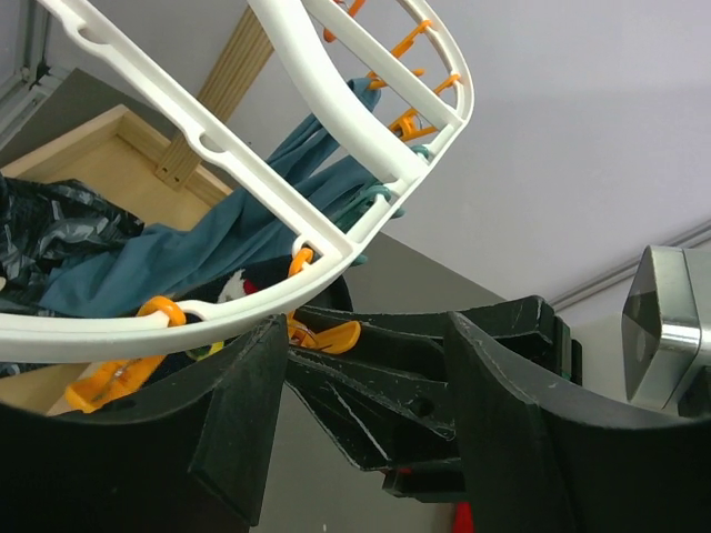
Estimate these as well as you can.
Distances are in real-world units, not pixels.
Any idea how far the point at (499, 512) is from the point at (631, 46)? 75.0 centimetres.
Depth of the point at (520, 237) from the viewer? 95.9 centimetres.
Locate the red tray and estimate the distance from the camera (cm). I can't answer that: there isn't a red tray in the photo.
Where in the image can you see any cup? I can't find the cup in this picture.
